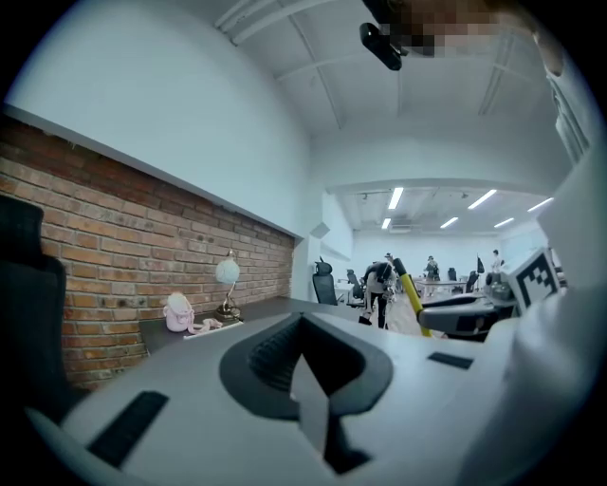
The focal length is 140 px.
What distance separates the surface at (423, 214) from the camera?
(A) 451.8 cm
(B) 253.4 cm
A
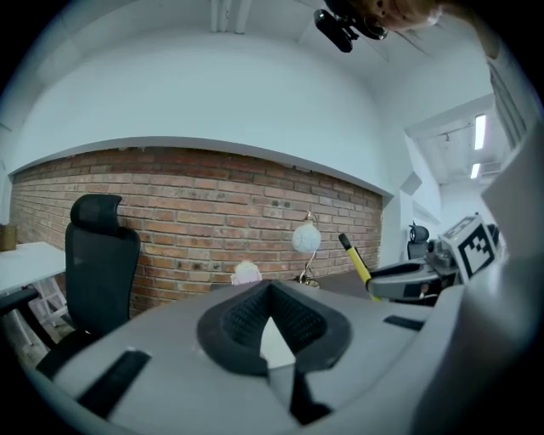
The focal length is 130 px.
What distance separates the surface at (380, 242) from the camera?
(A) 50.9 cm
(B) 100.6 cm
B
